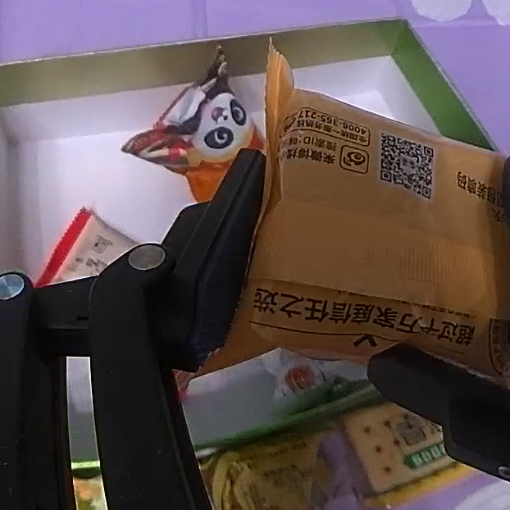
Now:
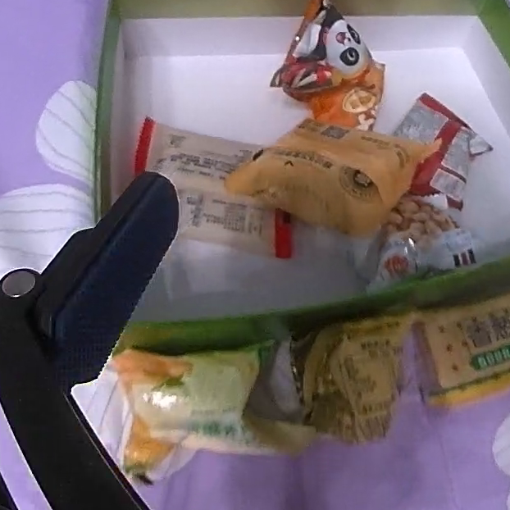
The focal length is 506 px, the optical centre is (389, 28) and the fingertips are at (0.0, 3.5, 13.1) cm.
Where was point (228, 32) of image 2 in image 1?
[115, 107]
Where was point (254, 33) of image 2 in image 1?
[144, 105]
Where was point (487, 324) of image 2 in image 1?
[419, 419]
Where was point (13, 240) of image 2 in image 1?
out of view
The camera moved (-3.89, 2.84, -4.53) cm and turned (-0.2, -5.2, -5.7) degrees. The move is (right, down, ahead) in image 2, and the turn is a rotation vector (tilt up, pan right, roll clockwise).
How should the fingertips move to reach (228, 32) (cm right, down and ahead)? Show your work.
Match in image 1: (115, 107)
Lens distortion: too large to triangulate
Estimated depth ~ 32.2 cm
Right of the camera ~ -10.6 cm
Down from the camera ~ 0.3 cm
From the fingertips = (right, down, depth) - fingertips = (-10.6, 0.3, 32.2) - (0.0, 3.5, 13.1) = (-10.6, -3.2, 19.1) cm
Between the fingers? no
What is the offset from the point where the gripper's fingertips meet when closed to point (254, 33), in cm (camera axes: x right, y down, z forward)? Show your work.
Match in image 1: (144, 105)
Lens distortion: too large to triangulate
Estimated depth ~ 33.1 cm
Right of the camera ~ -9.1 cm
Down from the camera ~ 0.3 cm
From the fingertips = (right, down, depth) - fingertips = (-9.1, 0.3, 33.1) - (0.0, 3.5, 13.1) = (-9.1, -3.2, 20.0) cm
Between the fingers? no
